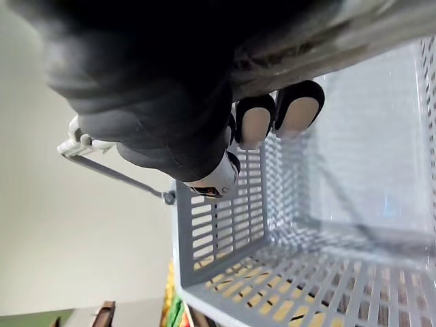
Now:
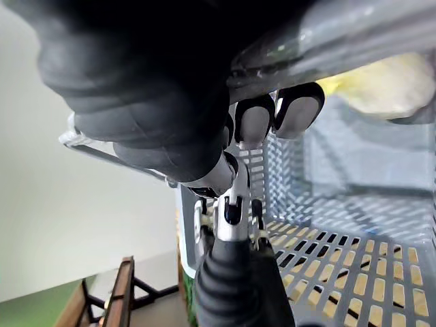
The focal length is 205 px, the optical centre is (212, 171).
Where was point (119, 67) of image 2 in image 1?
on the gripper
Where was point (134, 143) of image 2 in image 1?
on the gripper
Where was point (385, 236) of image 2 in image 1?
out of view
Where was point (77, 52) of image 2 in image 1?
on the gripper
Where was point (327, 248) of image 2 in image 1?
out of view
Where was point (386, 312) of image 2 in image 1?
out of view
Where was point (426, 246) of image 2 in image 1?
out of view
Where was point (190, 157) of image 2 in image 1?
on the gripper
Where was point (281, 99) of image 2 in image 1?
on the gripper
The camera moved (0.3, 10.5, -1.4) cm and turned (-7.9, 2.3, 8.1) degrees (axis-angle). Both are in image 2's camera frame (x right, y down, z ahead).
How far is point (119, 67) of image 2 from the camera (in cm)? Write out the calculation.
Match in image 1: it moves with the camera, so can't triangulate
Depth ≈ 4.3 cm
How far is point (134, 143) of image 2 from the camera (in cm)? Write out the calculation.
Match in image 1: it moves with the camera, so can't triangulate
Depth ≈ 6.5 cm
